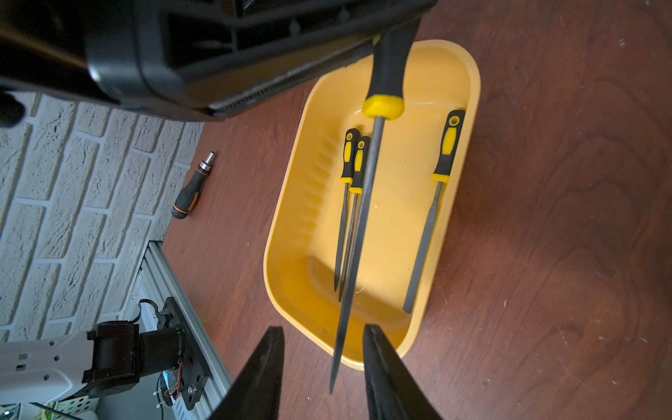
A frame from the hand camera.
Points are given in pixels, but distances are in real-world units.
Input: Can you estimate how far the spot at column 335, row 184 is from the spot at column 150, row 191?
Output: 54.0 cm.
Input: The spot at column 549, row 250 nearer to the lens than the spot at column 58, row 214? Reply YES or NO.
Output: YES.
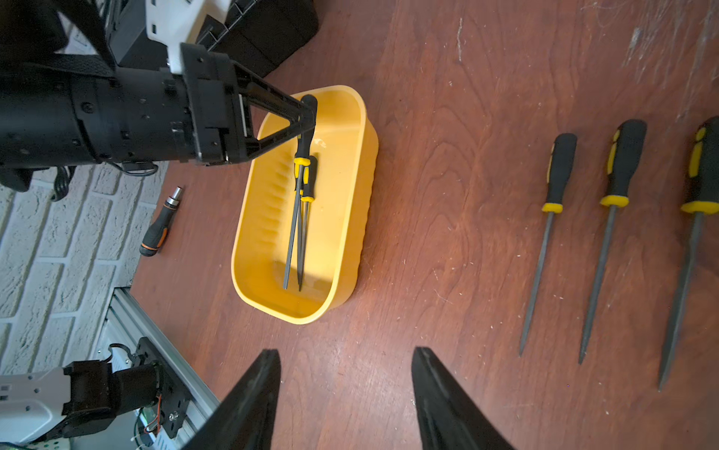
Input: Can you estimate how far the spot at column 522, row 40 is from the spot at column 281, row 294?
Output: 37.3 cm.
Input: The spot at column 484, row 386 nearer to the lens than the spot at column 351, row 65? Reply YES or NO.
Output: YES.
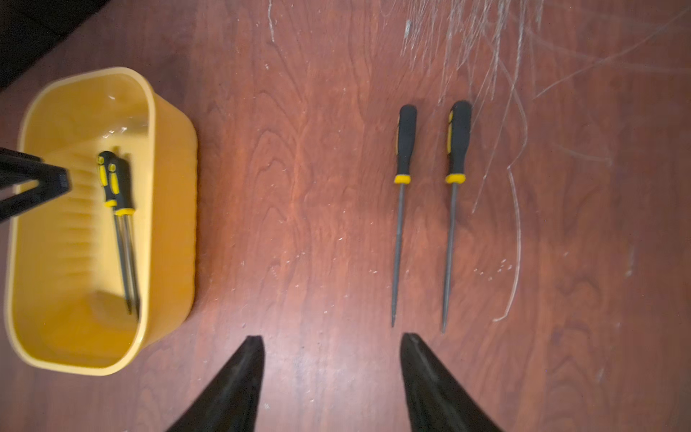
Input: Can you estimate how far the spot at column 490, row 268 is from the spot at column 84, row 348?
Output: 36.8 cm.
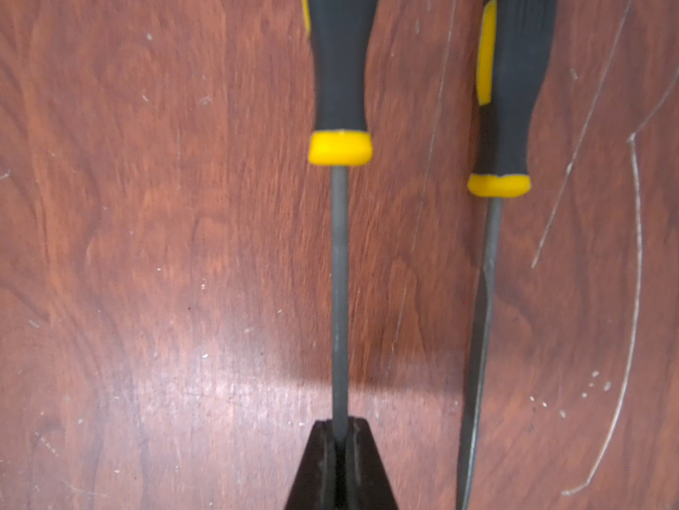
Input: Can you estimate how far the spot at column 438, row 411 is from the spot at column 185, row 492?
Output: 9.9 cm.
